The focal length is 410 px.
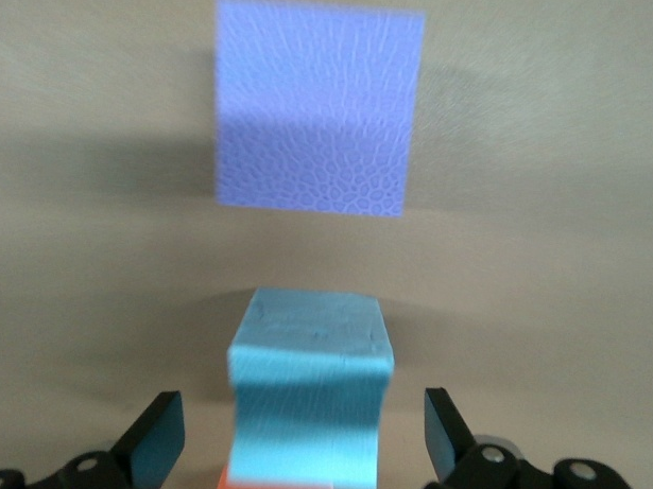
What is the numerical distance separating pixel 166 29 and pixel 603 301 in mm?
233

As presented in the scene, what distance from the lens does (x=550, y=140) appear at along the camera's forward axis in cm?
17.6

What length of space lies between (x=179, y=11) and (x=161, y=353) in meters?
0.16

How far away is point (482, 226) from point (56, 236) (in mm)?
196

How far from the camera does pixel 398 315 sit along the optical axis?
0.20m

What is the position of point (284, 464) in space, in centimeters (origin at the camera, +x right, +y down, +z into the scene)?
(-1.5, 7.7, 14.2)

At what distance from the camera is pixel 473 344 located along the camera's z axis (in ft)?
0.67

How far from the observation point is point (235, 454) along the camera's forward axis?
0.464 ft

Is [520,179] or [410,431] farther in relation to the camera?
[410,431]

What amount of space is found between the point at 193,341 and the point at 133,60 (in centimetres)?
12.9

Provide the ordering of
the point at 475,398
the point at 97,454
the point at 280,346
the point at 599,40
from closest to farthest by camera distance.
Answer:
the point at 97,454, the point at 280,346, the point at 599,40, the point at 475,398

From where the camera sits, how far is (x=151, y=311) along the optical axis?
0.20m

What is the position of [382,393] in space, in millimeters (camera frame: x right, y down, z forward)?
(19, 50, 136)

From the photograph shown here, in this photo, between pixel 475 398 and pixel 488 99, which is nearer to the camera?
pixel 488 99

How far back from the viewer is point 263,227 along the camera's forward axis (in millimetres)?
188

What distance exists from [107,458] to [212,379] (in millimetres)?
104

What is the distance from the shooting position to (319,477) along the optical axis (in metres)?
0.14

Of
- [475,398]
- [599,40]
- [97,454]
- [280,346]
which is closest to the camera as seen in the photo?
[97,454]

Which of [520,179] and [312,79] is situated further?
[520,179]

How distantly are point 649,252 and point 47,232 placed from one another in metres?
0.28

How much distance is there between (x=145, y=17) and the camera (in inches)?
6.46

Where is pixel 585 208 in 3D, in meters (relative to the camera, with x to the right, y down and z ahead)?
(0.118, -0.017, 0.185)

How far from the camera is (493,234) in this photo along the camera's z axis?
18.8 cm
